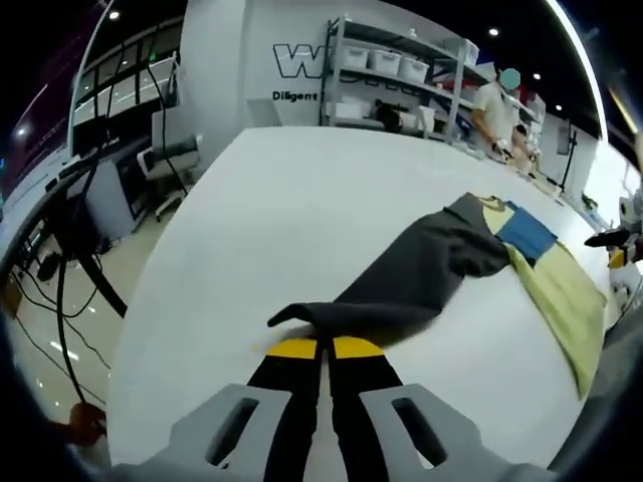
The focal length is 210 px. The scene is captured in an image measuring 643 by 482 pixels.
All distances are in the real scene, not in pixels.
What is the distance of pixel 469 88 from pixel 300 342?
372.7 centimetres

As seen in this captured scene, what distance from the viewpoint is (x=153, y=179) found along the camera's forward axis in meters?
1.223

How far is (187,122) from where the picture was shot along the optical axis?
1443 mm

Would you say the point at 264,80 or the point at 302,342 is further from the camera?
the point at 264,80

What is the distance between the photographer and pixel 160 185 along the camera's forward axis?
60.15 inches

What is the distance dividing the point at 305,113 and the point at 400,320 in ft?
8.666

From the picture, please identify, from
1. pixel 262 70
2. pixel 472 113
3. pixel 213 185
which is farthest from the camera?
pixel 262 70

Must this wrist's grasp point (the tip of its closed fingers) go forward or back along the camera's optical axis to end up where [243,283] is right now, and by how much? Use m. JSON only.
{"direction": "forward", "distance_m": 0.046}

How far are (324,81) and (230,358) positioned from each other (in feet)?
8.934

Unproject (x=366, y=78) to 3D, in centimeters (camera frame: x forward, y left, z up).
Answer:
(208.8, -50.7, 204.5)

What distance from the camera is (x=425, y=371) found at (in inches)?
4.60

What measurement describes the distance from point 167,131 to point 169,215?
0.780m

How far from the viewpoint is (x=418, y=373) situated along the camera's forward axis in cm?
11.6

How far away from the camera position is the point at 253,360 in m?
0.119

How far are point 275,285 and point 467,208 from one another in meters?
0.349

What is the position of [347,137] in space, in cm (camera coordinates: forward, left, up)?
(71.4, -7.7, 38.0)

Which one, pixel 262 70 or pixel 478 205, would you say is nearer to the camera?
pixel 478 205

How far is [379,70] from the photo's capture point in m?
1.574

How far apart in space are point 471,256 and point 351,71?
276.1 cm

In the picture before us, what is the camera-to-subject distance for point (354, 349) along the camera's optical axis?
0.085 metres

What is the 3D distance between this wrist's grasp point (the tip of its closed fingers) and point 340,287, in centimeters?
5.5

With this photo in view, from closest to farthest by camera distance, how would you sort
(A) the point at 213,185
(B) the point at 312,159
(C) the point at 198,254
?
(C) the point at 198,254 → (A) the point at 213,185 → (B) the point at 312,159

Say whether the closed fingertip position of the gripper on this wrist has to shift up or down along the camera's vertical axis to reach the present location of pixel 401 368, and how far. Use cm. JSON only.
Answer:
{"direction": "down", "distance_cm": 3.7}

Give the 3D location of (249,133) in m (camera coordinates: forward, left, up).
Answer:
(0.733, 0.304, 0.428)

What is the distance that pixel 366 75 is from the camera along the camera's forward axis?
2.060 metres

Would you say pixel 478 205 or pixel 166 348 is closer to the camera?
pixel 166 348

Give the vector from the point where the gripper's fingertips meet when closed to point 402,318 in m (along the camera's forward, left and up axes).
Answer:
(0.015, -0.058, -0.006)
